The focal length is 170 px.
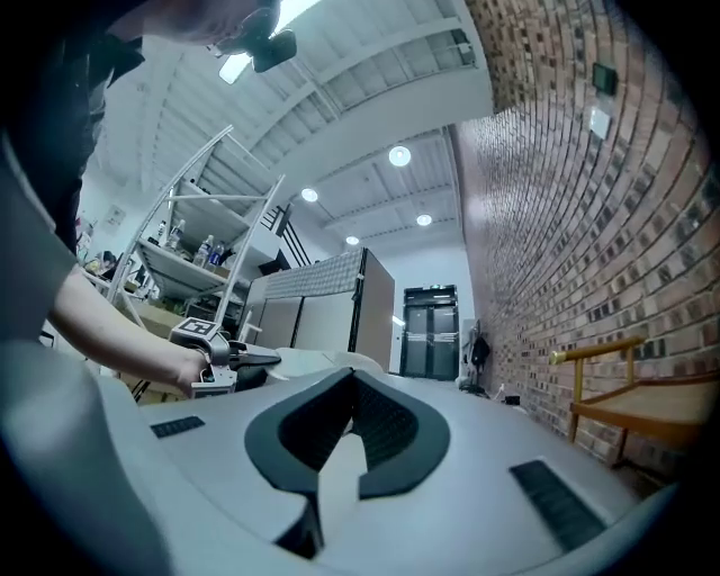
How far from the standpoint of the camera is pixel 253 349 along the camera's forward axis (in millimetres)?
264

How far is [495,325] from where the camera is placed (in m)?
2.19

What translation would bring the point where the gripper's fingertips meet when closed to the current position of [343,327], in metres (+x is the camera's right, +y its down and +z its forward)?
(-0.085, 0.344, 1.417)

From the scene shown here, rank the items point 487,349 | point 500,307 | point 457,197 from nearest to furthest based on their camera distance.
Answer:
point 500,307 → point 487,349 → point 457,197

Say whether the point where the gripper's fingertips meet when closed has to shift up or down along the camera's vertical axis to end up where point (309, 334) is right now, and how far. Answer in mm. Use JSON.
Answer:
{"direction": "down", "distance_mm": 498}

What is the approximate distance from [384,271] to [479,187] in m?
2.07

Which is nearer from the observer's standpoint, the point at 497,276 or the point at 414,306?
the point at 497,276

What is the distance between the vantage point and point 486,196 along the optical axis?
6.001 ft

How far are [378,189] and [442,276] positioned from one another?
3.77 metres

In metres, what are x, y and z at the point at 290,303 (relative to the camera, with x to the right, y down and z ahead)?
(-0.853, 0.251, 2.214)

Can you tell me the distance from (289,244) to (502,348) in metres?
5.03

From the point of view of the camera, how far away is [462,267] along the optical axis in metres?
5.36

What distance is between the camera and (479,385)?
2633 mm

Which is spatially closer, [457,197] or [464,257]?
[457,197]

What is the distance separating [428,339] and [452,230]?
427.7 centimetres

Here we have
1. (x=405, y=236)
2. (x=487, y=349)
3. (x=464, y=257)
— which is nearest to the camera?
(x=487, y=349)

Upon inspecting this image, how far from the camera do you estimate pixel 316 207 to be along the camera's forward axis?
6.33m

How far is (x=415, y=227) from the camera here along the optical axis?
6.81 m

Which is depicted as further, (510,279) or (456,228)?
(456,228)

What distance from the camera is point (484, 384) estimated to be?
104.14 inches

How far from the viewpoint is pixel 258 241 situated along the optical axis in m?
3.41

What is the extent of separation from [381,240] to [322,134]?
653.8 centimetres

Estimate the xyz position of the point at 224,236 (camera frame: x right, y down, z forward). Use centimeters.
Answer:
(-105.8, -39.3, 116.7)

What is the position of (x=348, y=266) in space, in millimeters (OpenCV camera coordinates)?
(-59, -197, 1781)

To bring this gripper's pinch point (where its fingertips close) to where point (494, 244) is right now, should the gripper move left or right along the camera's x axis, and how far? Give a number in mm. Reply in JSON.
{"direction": "right", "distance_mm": 1996}

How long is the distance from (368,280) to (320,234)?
575.5 cm

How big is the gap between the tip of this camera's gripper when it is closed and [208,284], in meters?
1.37
